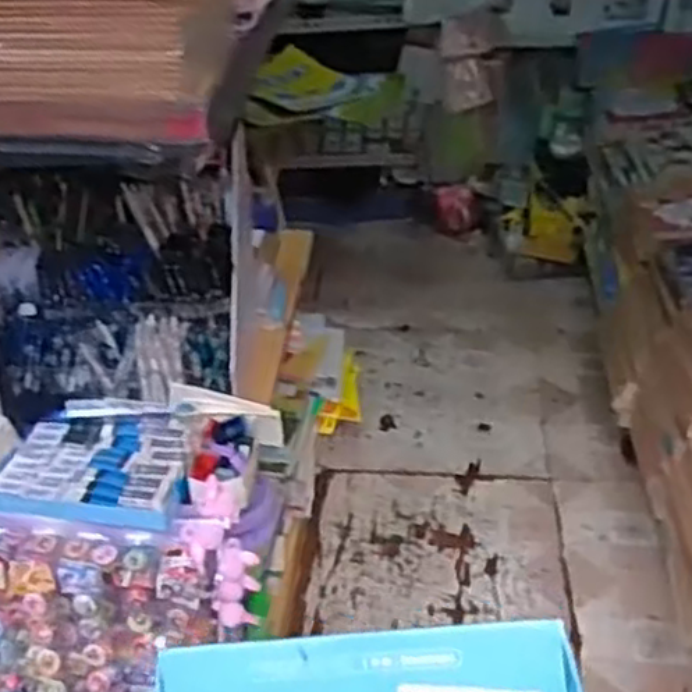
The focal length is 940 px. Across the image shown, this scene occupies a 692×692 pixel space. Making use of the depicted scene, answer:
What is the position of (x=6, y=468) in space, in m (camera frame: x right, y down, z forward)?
(-0.423, 0.152, 1.113)

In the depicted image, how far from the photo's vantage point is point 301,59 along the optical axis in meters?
2.143

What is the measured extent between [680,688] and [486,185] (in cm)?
142.7

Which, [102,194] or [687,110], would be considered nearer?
[102,194]

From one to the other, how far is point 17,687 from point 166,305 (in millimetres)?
514

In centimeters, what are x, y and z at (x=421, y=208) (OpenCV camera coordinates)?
(19.4, -36.6, 266.4)

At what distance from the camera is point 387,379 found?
2071mm

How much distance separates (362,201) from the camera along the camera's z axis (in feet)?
8.811

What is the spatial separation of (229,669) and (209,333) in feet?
2.765

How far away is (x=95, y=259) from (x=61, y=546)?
0.371 m

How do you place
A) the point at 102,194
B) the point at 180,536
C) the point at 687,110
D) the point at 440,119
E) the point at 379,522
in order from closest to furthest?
the point at 180,536 < the point at 102,194 < the point at 379,522 < the point at 687,110 < the point at 440,119

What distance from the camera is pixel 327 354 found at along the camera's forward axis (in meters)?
1.765

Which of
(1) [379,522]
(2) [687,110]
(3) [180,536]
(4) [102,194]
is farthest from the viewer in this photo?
(2) [687,110]

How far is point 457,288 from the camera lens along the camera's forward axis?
235.2 cm

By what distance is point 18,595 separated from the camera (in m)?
1.055

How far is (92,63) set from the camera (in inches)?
34.90

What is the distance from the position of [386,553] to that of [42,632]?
0.728 m

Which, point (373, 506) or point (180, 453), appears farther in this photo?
point (373, 506)

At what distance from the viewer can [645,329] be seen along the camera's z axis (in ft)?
5.996

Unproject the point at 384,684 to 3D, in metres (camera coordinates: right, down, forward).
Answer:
(0.015, 0.131, 0.354)

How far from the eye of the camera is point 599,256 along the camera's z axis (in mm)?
2242

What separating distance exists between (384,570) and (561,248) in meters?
1.081
